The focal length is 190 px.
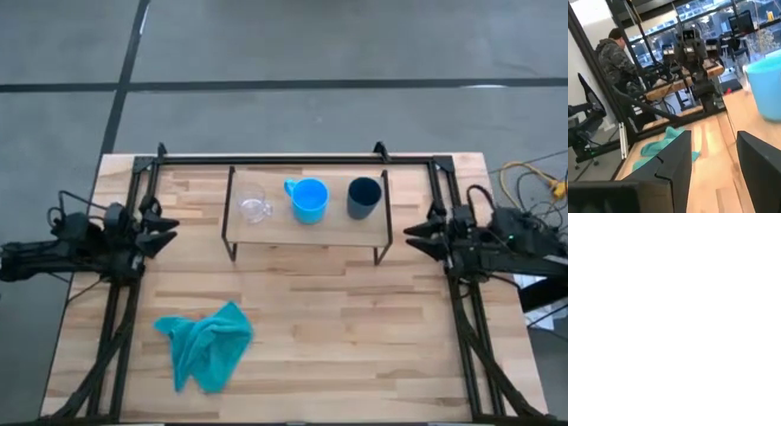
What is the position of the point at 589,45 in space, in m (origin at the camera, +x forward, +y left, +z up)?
(0.767, 0.314, 0.228)

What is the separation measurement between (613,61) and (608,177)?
1634 mm

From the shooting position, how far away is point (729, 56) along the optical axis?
393.8 cm

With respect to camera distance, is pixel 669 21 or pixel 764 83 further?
pixel 669 21

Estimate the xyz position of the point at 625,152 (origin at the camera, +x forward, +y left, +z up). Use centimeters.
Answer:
(78.6, 19.0, -18.0)

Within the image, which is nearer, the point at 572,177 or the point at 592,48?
the point at 592,48

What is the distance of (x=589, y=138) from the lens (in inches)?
36.49

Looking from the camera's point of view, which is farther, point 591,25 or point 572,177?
point 591,25

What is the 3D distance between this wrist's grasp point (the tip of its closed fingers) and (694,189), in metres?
0.39

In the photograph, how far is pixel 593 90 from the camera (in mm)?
3729

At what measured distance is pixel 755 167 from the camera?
0.08 meters

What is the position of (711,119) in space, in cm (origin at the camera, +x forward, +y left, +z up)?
(77.0, -15.1, -5.4)

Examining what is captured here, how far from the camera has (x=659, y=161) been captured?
0.07m

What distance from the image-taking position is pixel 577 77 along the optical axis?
371.2 cm

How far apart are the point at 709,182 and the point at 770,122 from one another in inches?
9.00

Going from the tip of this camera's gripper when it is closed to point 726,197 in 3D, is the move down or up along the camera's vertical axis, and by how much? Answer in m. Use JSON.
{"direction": "down", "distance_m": 0.170}

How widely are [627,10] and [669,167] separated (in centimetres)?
410.6

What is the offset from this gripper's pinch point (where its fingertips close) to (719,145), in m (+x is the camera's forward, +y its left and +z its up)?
(0.467, -0.111, -0.101)

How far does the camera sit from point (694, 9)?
3950 mm

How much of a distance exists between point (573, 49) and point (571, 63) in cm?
24.0

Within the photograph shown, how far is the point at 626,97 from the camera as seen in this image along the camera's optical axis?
0.82m

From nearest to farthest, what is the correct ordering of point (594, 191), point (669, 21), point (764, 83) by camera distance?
point (594, 191) → point (764, 83) → point (669, 21)

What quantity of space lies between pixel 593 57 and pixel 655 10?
4.01 metres

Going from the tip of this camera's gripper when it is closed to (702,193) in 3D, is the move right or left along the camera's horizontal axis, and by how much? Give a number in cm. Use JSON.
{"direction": "right", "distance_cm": 3.8}

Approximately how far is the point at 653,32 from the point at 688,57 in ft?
13.51

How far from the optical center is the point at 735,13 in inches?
145.47

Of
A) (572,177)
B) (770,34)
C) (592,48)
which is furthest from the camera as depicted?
(770,34)
